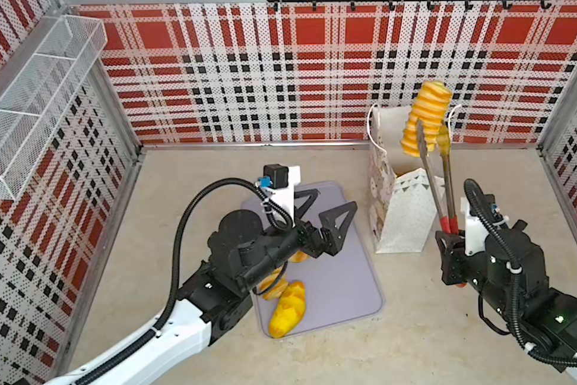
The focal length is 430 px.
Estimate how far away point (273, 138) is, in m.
1.28
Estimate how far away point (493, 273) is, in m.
0.57
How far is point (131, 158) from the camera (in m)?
1.25
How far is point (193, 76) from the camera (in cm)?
110.6
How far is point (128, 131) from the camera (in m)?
1.21
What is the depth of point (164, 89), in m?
1.13
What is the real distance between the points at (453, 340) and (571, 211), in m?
0.53
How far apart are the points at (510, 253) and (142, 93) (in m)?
0.98
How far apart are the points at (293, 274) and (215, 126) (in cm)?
51.9
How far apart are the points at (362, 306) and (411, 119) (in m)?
0.40
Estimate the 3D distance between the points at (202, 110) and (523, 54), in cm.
83.6
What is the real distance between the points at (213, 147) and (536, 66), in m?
0.90
